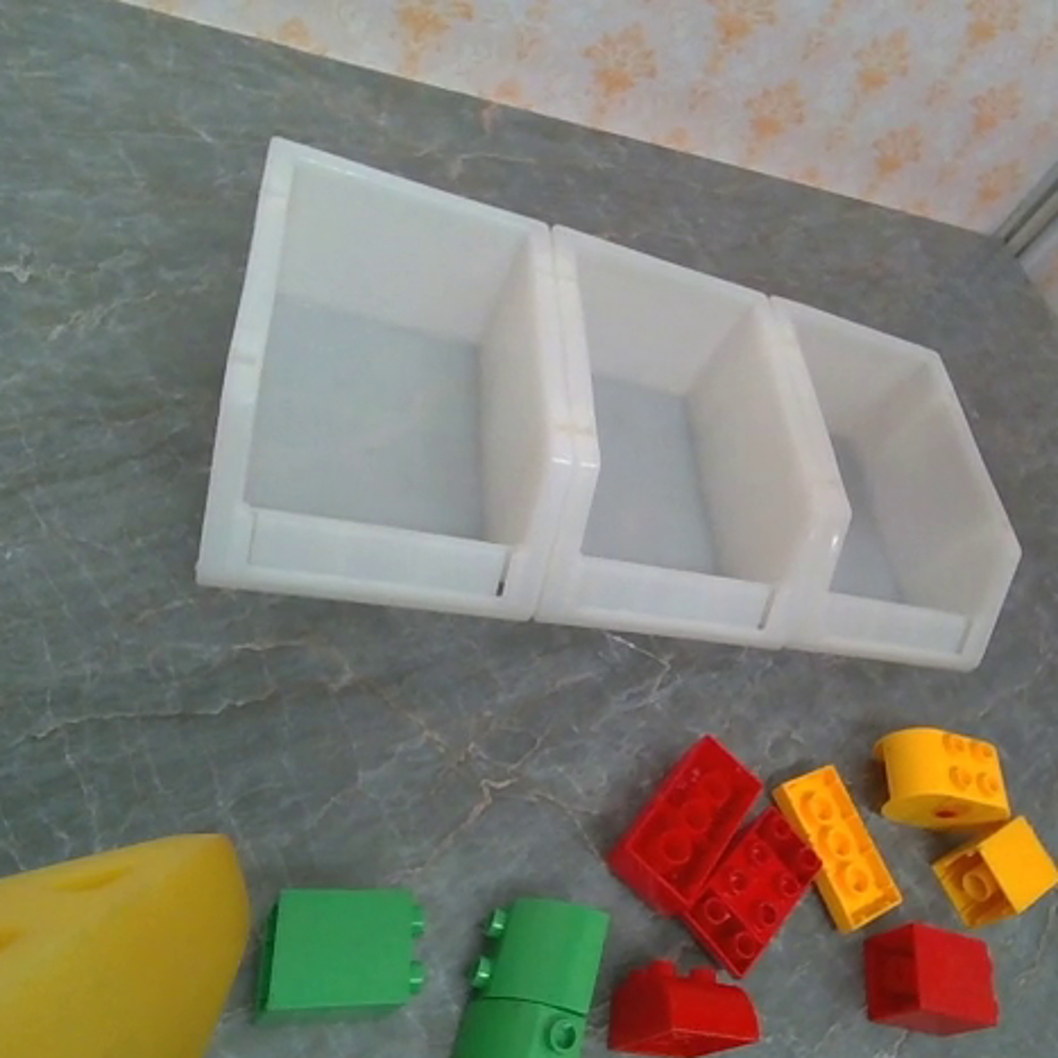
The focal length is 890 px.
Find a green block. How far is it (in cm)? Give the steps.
Position in the image: (338, 945)
Edge pixels: (263, 957), (411, 957)
Apparent size = 411 − 263 = 148 px
Physical size ≈ 4.0 cm
Distance from the camera = focal length × physical size / apparent size = 890 × 4.0 / 148 = 24.1 cm
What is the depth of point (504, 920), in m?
0.298
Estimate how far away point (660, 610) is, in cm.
37.3
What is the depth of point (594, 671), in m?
0.383
